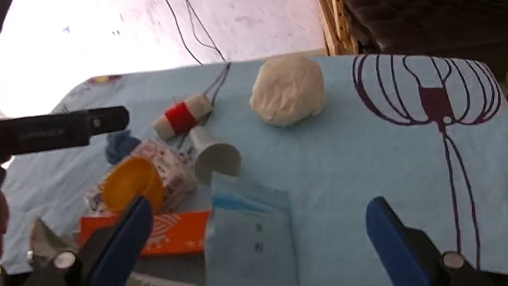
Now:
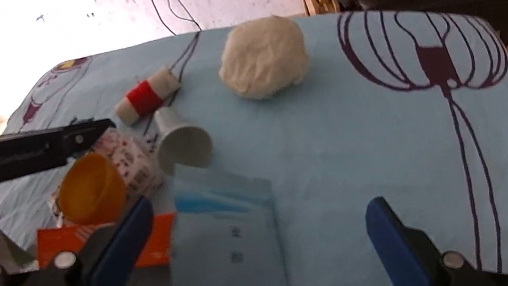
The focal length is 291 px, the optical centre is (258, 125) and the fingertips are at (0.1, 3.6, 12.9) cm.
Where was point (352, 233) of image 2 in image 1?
[353, 236]
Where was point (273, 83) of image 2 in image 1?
[295, 113]
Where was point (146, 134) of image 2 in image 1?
[180, 148]
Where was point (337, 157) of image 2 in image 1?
[345, 176]
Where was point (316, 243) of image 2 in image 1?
[322, 244]
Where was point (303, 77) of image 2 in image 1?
[320, 110]
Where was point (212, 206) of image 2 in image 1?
[241, 206]
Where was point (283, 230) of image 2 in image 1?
[296, 232]
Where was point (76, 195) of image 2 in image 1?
[117, 192]
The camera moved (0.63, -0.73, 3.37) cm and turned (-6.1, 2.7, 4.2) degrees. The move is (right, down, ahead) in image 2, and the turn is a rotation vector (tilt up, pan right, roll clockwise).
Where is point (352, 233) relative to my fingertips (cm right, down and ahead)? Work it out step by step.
Same point in image 1: (353, 236)
Lens distortion: significant, but it mostly cancels in the depth
Corrected for the turn = (353, 236) rotated by (6.1, -2.7, -4.2) degrees = (342, 194)
Parallax in y = 194 − 233 = -39 px
Pixels from centre = 194 − 125 = 69 px
Depth = (focal length × move down − pixels from centre × move ahead) ÷ parallax = (291 × (-0.73) − 69 × 3.37) ÷ (-39) = (-212.43 − 232.53) ÷ (-39) = -444.96 ÷ (-39) = 11.4 cm
Right of the camera ≈ 4.0 cm
Down from the camera ≈ 4.7 cm
Offset = (right, down, depth) − fingertips = (4.0, 4.7, 11.4) − (0.1, 3.6, 12.9) = (3.9, 1.1, -1.5) cm
Between the fingers? maybe
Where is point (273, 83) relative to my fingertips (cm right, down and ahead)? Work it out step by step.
Same point in image 1: (295, 113)
Lens distortion: small
Corrected for the turn = (295, 113) rotated by (6.1, -2.7, -4.2) degrees = (279, 80)
Parallax in x = 279 − 273 = 6 px, too small to triangulate
Depth ≈ 17.8 cm
Right of the camera = (x − centre x) × depth ÷ focal length = (273 − 258) × 17.8 ÷ 291 = 0.9 cm
Down from the camera = (y − centre y) × depth ÷ focal length = (83 − 125) × 17.8 ÷ 291 = -2.6 cm
Offset = (right, down, depth) − fingertips = (0.9, -2.6, 17.8) − (0.1, 3.6, 12.9) = (0.8, -6.2, 4.9) cm
Between the fingers? no
